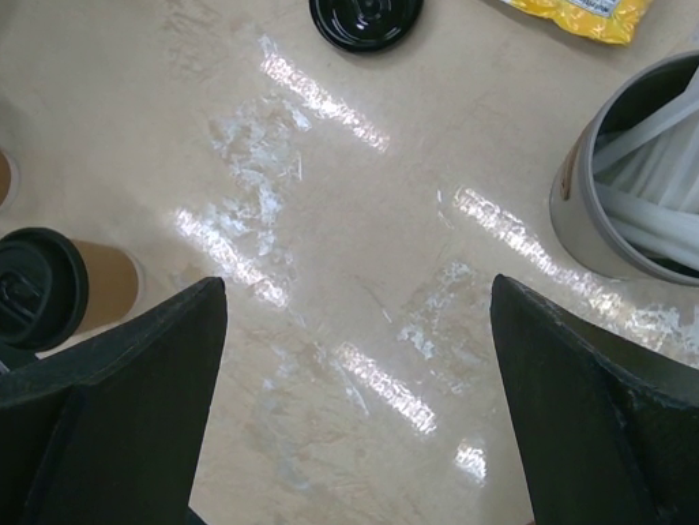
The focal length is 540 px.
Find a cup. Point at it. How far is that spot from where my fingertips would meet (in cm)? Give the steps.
Where the fingertips would meet: pixel (357, 288), depth ≈ 14.9 cm
Cup: pixel (47, 287), depth ≈ 35.6 cm
Forward = object depth - fingertip depth = 35.6 - 14.9 = 20.7 cm
Right of the fingertips ≈ -21.0 cm
Down from the fingertips ≈ 2.4 cm
Total distance = sqrt(forward^2 + right^2 + down^2) = sqrt(20.7^2 + (-21.0)^2 + 2.4^2) = 29.6 cm
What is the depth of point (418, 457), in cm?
39.8
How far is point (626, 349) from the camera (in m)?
0.092
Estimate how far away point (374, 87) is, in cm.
42.6
